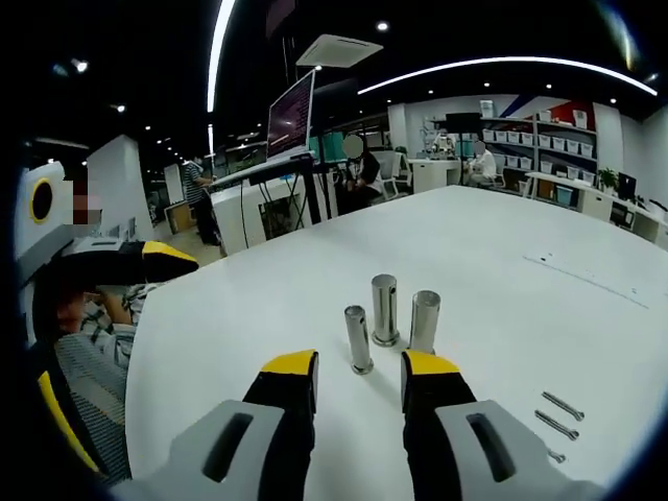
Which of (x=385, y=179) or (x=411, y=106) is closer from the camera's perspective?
(x=385, y=179)

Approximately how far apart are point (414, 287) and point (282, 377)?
0.688 ft

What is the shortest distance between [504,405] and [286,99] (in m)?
0.813

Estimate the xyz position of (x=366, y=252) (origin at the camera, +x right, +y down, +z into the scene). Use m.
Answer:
(0.032, -0.005, 0.365)

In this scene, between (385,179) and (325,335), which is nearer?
(325,335)

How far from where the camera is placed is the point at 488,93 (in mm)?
3274

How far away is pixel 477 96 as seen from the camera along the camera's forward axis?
11.533 feet

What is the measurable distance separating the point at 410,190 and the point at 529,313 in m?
3.500

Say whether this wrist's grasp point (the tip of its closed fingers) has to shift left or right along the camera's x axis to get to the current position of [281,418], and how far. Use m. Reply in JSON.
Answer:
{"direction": "left", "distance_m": 0.025}

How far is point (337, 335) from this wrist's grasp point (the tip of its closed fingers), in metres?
0.079

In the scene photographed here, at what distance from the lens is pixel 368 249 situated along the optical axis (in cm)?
37.1

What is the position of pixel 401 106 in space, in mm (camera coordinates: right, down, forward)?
(1438, -3960, 4834)

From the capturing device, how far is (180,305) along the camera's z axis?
0.264 metres

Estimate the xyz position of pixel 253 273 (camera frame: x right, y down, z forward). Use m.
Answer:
(-0.154, 0.031, 0.337)

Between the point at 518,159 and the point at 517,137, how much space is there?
0.479 m

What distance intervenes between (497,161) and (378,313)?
4984 mm

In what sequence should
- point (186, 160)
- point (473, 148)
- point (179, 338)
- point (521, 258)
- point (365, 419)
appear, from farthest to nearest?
point (186, 160)
point (473, 148)
point (521, 258)
point (179, 338)
point (365, 419)

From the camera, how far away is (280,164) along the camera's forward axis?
0.471 meters

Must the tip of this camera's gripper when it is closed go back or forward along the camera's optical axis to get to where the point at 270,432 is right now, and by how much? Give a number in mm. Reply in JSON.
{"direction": "back", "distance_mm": 79}

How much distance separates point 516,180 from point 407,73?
122.30 inches

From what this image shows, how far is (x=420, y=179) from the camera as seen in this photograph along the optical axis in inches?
124.54

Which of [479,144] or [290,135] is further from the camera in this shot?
[479,144]

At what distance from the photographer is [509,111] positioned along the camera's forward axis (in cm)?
309.1

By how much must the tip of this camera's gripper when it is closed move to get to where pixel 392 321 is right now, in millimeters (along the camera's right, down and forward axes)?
(34, -6, 49)

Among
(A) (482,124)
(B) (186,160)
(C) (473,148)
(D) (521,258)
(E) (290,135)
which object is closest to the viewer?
(D) (521,258)

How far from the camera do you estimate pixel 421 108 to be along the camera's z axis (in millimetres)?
4698

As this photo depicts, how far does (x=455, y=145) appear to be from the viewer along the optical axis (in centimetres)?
317.1
